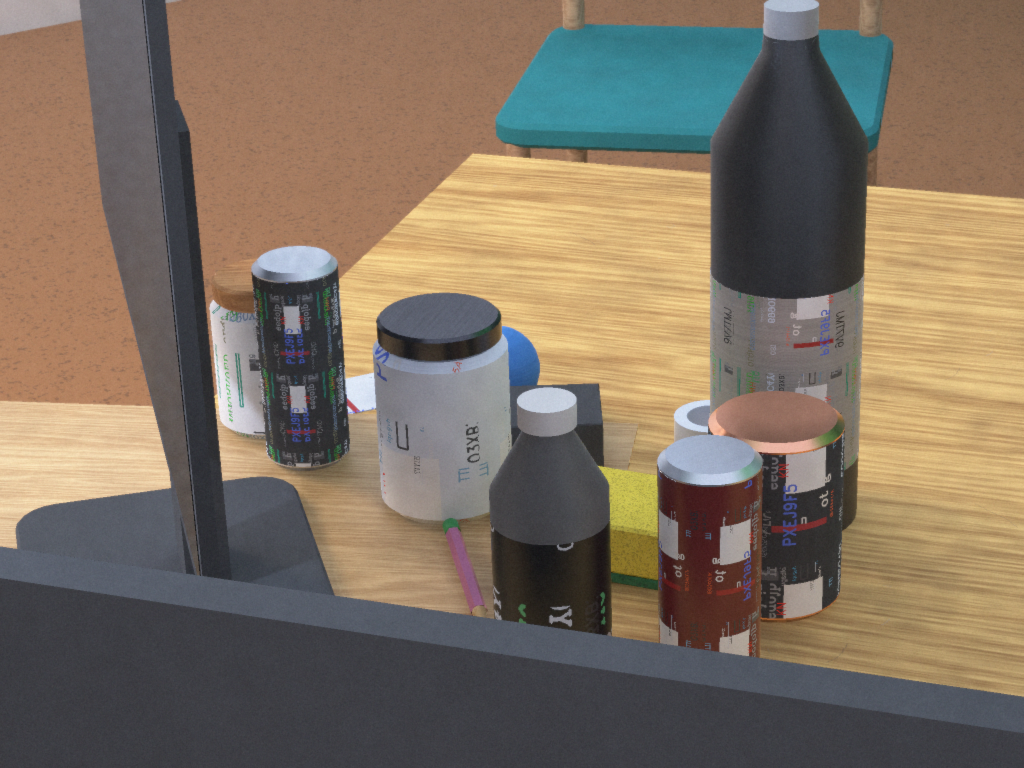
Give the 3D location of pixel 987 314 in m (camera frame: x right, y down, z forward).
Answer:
(0.339, -0.049, 1.672)

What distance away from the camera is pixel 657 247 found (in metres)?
1.81

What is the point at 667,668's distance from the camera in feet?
2.39

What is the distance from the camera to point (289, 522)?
1392mm

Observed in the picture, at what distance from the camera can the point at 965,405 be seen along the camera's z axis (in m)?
1.54

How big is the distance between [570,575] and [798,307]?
23.0cm

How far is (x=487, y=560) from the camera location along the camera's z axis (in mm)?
1362

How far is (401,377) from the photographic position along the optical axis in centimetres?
136.5

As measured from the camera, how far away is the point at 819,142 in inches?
50.35

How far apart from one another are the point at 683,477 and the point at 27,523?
0.44 meters

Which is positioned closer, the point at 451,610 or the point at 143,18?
the point at 143,18

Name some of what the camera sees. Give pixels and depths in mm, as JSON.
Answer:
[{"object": "can", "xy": [794, 496], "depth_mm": 1255}, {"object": "jar", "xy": [441, 405], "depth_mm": 1365}]

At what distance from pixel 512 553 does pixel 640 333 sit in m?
0.50

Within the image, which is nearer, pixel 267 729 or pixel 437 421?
pixel 267 729

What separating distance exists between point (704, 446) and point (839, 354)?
17.4cm

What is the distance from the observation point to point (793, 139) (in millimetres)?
1277

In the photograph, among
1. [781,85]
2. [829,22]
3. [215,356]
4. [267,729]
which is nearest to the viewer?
[267,729]

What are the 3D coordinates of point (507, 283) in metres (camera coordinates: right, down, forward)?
(-0.003, -0.075, 1.754)
